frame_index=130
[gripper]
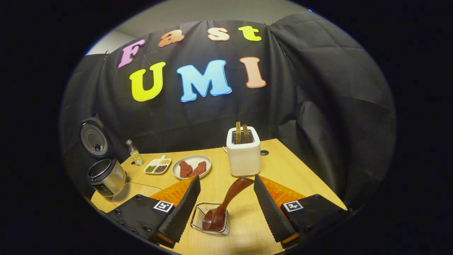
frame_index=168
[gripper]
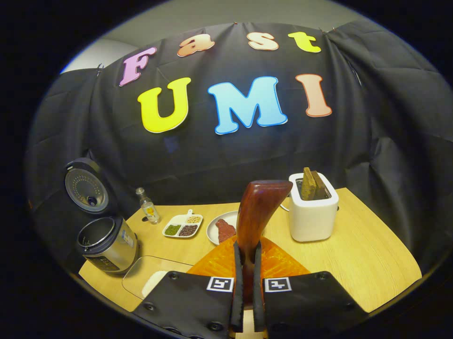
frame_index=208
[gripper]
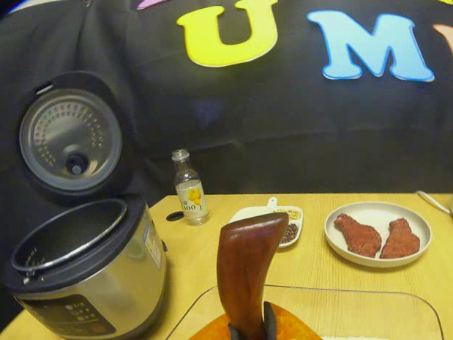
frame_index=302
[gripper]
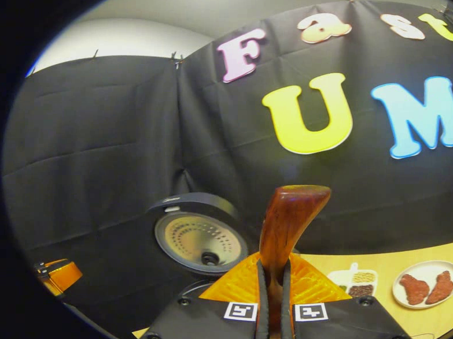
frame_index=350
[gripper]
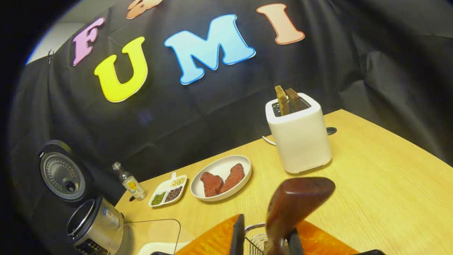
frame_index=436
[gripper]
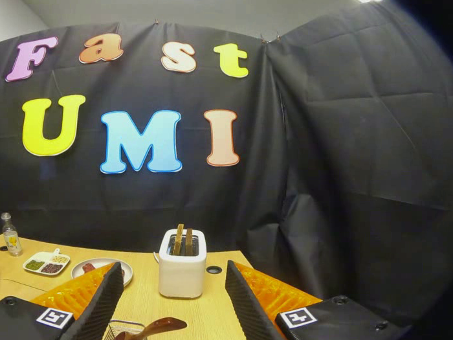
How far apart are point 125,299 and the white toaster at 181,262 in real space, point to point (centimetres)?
21.3 cm
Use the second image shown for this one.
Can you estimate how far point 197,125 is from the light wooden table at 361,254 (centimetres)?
89.8 cm
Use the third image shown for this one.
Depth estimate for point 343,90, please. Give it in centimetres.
61.2 cm
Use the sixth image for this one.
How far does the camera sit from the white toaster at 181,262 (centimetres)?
44.1 cm
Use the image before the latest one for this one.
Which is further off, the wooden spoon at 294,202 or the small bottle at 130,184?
The small bottle
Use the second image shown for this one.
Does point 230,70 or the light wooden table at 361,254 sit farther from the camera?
Point 230,70
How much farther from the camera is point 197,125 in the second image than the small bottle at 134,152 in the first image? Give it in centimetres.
22.8 cm
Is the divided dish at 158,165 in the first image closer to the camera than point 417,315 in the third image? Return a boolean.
False
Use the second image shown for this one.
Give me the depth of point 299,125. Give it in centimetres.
69.4 cm
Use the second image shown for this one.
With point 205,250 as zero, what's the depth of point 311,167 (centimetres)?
31.7 cm
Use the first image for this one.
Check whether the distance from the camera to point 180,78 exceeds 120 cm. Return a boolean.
False
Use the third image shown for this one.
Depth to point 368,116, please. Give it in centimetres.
60.5 cm
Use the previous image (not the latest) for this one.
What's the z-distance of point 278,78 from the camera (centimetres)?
76.0 cm
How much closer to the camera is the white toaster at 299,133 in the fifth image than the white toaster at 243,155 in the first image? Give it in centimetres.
5.3 cm
